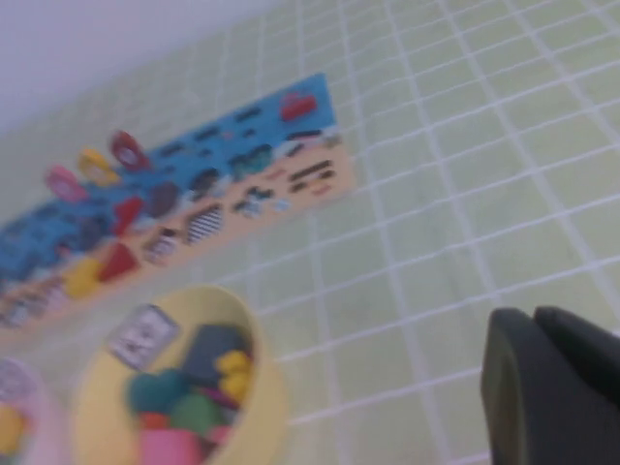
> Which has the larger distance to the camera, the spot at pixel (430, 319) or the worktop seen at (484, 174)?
The worktop seen at (484, 174), it's more distant.
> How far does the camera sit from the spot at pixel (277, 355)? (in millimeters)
I'd estimate 336 mm.
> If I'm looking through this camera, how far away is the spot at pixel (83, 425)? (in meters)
It's about 0.327 m away.
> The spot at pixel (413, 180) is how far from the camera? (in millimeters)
Roughly 382 mm.
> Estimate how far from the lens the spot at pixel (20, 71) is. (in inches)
Somewhere near 29.9 in.
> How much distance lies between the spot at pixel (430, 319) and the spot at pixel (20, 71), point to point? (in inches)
Somewhere around 26.7 in.
